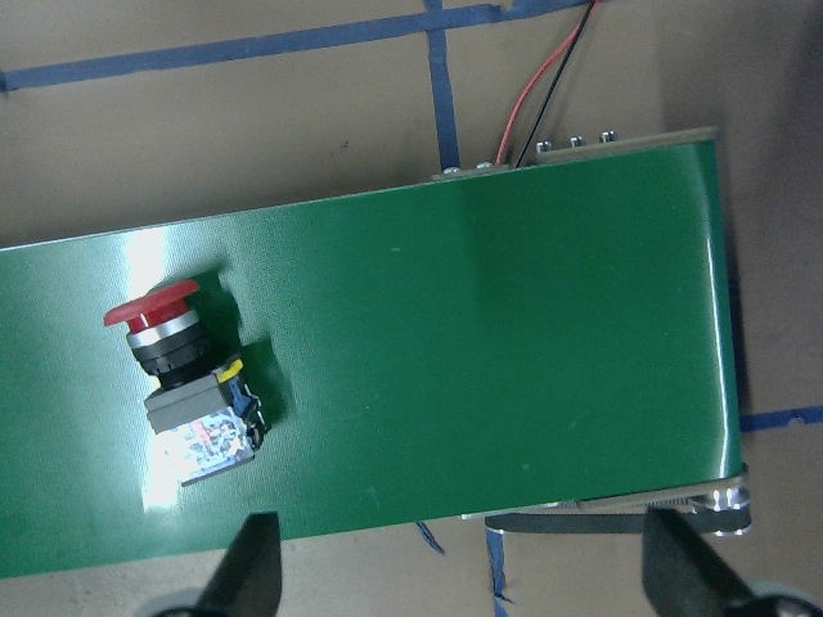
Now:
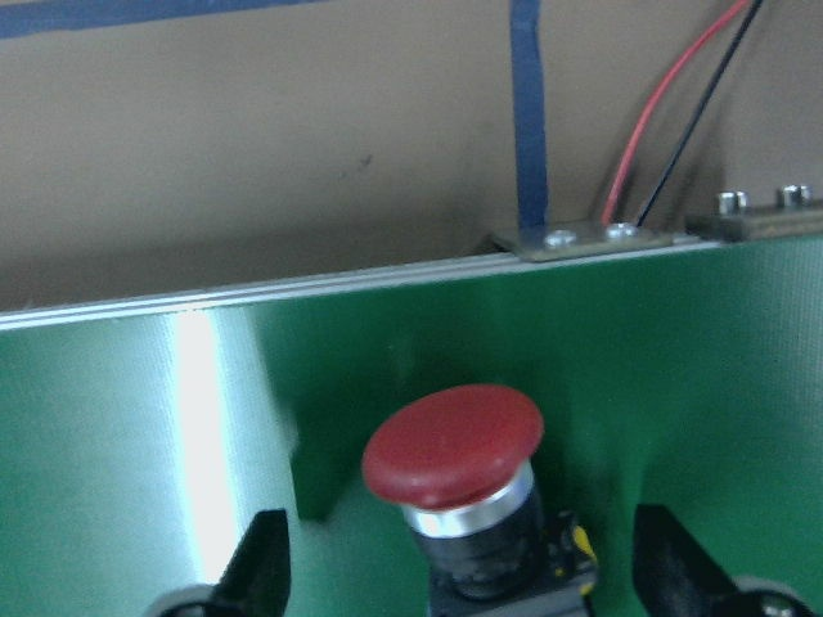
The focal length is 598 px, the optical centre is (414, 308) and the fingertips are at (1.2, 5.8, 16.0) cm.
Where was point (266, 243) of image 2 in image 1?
[285, 200]
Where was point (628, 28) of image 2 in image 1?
[501, 60]
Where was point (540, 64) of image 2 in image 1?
[449, 83]
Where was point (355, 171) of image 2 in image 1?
[338, 152]
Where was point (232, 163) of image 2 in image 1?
[260, 149]
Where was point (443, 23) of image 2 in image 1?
[388, 61]
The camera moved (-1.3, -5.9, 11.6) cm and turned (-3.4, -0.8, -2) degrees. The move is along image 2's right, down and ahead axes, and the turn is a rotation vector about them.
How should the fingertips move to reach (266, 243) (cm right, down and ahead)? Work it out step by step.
Match in image 1: (285, 200)
Lens distortion: small
Without the rotation = (285, 200) rotated by (3.4, 0.8, 2) degrees = (297, 159)
Disparity in y = 159 - 243 = -84 px
Pixels from centre = 159 - 308 = -149 px
Depth = (focal length · move down - pixels from centre · move ahead) / disparity = (598 · (-5.9) - (-149) · 11.6) / (-84) = (-3528.2 - (-1728.4)) / (-84) = -1799.8 / (-84) = 21.4 cm
Right of the camera = (x - centre x) · depth / focal length = (266 - 414) · 21.4 / 598 = -5.3 cm
Down from the camera = (y - centre y) · depth / focal length = (243 - 308) · 21.4 / 598 = -2.3 cm
From the fingertips = (right, down, depth) - fingertips = (-5.3, -2.3, 21.4) - (1.2, 5.8, 16.0) = (-6.5, -8.1, 5.4) cm
Between the fingers? no
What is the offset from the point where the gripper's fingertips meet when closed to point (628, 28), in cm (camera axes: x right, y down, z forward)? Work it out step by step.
Match in image 1: (501, 60)
Lens distortion: small
Without the rotation = (501, 60) rotated by (3.4, 0.8, 2) degrees = (522, 20)
Disparity in x = 522 - 628 = -106 px
Pixels from centre = 522 - 414 = 108 px
Depth = (focal length · move right - pixels from centre · move ahead) / disparity = (598 · (-1.3) - 108 · 11.6) / (-106) = (-777.4 - 1252.8) / (-106) = -2030.2 / (-106) = 19.2 cm
Right of the camera = (x - centre x) · depth / focal length = (628 - 414) · 19.2 / 598 = 6.9 cm
Down from the camera = (y - centre y) · depth / focal length = (28 - 308) · 19.2 / 598 = -9.0 cm
From the fingertips = (right, down, depth) - fingertips = (6.9, -9.0, 19.2) - (1.2, 5.8, 16.0) = (5.7, -14.8, 3.2) cm
Between the fingers? no
